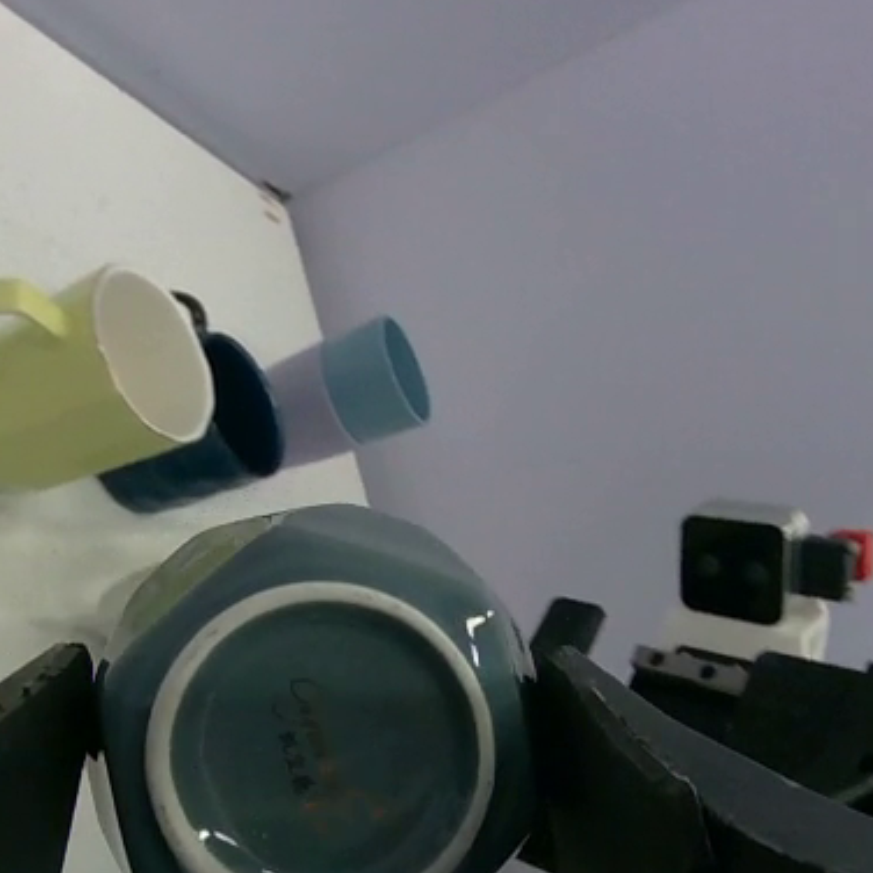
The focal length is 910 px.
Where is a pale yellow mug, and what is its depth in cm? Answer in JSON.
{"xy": [91, 386], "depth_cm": 36.9}
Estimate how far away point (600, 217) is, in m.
0.863
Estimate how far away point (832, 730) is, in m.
0.273
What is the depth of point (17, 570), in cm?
44.1
